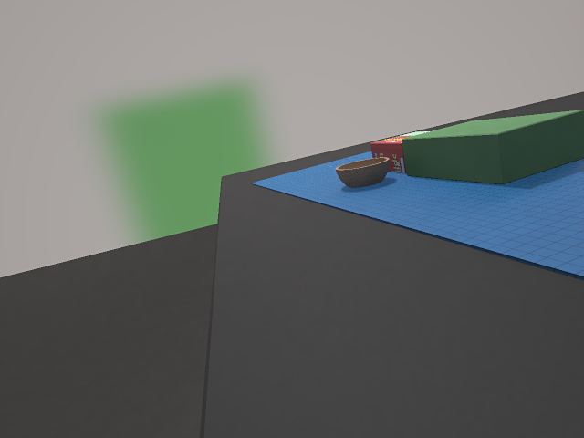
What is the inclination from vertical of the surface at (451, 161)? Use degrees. 0
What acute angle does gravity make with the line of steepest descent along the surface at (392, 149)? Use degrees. 0
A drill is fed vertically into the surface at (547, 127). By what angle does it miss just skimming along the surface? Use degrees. 0
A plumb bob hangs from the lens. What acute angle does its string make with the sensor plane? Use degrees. 14
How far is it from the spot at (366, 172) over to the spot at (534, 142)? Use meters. 0.14
